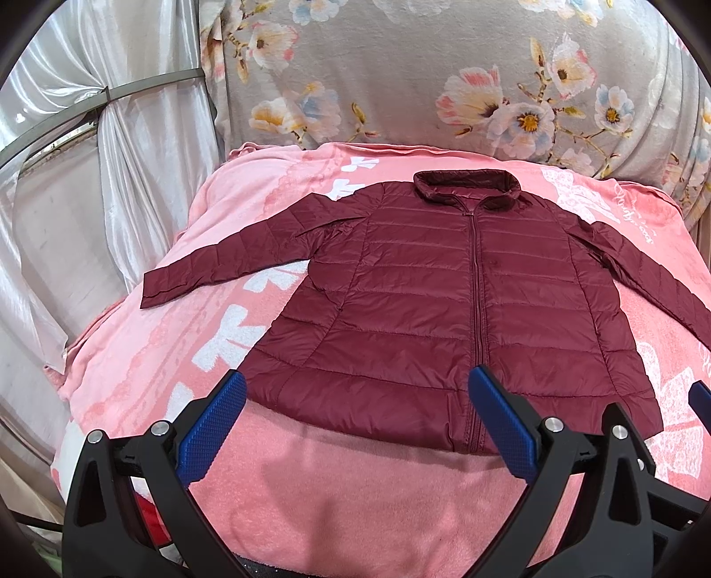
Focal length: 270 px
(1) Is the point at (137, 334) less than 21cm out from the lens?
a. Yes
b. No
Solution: b
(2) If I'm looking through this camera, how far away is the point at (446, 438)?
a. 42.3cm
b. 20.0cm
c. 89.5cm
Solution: b
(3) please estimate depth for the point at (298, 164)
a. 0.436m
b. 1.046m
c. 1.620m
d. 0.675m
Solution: d
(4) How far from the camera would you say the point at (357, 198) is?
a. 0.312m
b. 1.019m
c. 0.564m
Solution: c
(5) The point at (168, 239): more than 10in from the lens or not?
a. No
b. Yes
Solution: b
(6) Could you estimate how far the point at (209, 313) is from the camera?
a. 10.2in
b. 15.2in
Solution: b
